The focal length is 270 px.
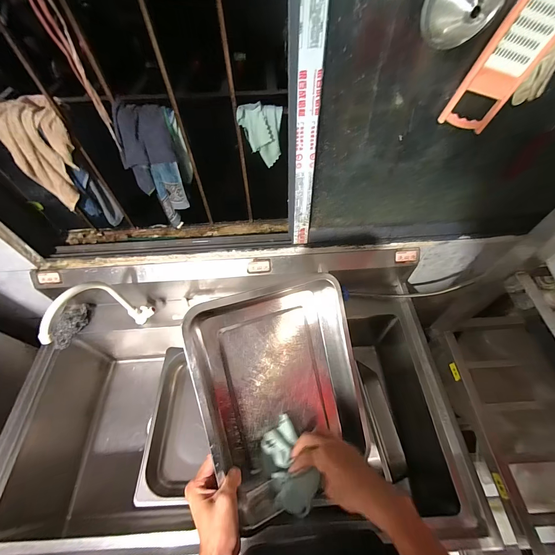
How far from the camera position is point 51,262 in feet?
2.770

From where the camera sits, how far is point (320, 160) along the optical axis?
0.622 meters

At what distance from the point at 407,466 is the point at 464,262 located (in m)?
0.683

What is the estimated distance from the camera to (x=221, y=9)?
487 millimetres

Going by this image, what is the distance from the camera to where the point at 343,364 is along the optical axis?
0.489 meters

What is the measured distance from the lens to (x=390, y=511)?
1.155 feet

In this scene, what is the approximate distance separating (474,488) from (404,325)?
1.368 ft

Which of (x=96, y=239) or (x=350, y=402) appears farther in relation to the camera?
(x=96, y=239)

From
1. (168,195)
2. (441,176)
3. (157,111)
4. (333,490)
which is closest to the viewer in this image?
(333,490)

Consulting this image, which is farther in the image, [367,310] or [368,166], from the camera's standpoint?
[367,310]

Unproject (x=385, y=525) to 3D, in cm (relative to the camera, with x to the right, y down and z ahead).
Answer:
(13.7, 31.6, 34.5)

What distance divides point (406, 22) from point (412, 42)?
3.6 cm

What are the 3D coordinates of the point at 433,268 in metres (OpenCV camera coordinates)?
(0.531, -0.031, 0.927)

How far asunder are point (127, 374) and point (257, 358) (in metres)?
0.885

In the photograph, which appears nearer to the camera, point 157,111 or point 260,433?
point 260,433

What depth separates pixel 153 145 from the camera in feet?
2.106

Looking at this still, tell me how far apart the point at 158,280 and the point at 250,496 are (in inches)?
24.90

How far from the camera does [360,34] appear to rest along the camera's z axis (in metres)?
0.448

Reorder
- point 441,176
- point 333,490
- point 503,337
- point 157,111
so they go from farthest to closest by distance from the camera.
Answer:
point 503,337 → point 441,176 → point 157,111 → point 333,490

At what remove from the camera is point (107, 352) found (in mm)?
1044

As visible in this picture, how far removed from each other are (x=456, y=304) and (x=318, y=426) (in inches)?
21.29

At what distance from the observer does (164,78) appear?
560 millimetres

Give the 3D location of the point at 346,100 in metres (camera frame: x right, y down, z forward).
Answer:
(0.135, -0.346, 0.529)
